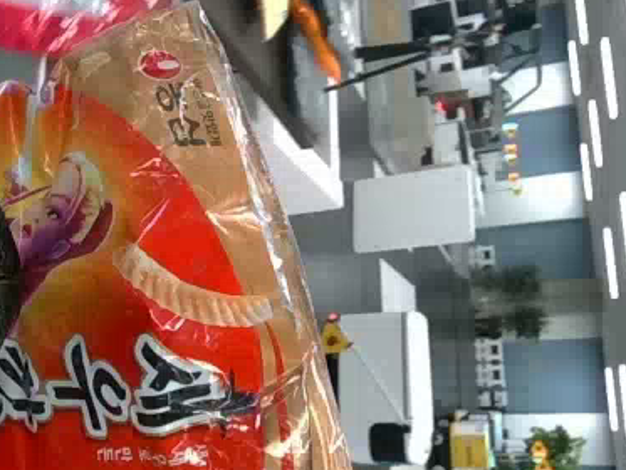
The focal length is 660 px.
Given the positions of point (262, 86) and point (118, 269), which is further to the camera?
point (262, 86)

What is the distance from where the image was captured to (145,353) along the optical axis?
17.0 centimetres

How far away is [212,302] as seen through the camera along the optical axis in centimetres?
17.5

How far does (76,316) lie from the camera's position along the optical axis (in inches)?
6.81

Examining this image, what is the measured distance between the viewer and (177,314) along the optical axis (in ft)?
0.565

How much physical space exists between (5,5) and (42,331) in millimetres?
127

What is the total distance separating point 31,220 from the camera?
0.609 ft

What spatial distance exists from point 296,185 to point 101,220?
191.1 cm

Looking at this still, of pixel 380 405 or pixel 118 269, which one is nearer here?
pixel 118 269

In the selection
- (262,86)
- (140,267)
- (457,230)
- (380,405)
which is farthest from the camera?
(457,230)

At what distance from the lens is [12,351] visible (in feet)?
0.563

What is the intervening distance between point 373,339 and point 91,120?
3.076 m

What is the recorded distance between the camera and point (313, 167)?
2050mm

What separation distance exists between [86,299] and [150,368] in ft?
0.085

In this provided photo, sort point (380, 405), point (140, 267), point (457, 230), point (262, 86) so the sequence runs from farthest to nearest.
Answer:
1. point (457, 230)
2. point (380, 405)
3. point (262, 86)
4. point (140, 267)

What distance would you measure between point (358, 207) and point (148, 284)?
5.031 m

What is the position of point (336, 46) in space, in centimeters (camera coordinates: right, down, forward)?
(5.1, -44.0, 158.5)

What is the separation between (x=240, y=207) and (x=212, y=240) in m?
0.013

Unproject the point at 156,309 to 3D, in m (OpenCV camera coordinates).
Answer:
(-0.042, 0.020, 0.172)

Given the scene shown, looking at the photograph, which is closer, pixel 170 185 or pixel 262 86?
pixel 170 185

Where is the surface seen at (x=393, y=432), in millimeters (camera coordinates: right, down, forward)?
(360, 893, 2989)

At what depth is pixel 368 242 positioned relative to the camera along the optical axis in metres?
5.076

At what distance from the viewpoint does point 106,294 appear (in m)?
0.174
